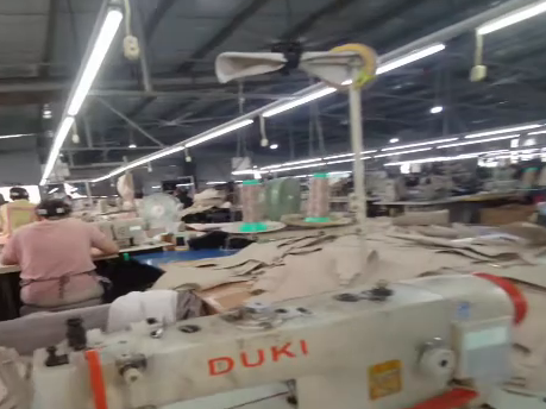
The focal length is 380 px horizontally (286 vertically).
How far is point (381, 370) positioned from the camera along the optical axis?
42.8 cm

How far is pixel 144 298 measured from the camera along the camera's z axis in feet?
3.771

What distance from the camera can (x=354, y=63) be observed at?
80.2 cm

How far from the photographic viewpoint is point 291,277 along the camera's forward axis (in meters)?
1.149

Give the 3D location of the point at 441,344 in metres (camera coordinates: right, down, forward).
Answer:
(0.184, 0.211, 0.461)

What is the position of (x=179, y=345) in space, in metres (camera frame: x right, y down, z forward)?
(-0.085, 0.173, 0.328)

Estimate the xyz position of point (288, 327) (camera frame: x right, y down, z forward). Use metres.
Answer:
(0.015, 0.166, 0.383)

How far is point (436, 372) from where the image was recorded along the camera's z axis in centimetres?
46.4

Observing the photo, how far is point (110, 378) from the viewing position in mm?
285

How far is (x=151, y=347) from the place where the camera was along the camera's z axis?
321 mm

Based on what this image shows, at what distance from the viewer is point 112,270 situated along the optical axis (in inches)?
80.30

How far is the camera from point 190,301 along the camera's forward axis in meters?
1.197
